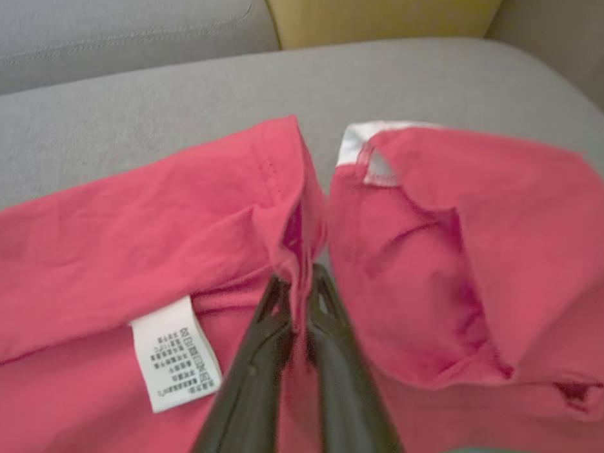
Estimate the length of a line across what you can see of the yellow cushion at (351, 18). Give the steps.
Real size ≈ 29.8 cm
Edge pixels: (274, 18), (492, 18)
Size in the image = 492 - 274 = 218 px
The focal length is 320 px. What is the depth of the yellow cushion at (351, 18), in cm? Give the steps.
Depth = focal length * real size / size in the image = 320 * 29.8 / 218 = 43.7 cm
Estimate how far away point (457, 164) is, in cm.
16.0
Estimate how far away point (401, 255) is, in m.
0.150
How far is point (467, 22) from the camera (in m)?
0.429
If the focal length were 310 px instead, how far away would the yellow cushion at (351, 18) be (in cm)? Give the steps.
Depth = focal length * real size / size in the image = 310 * 29.8 / 218 = 42.4 cm
